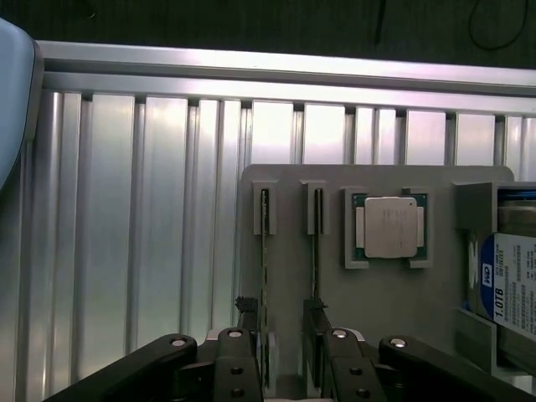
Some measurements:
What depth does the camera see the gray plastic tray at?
9.6 inches.

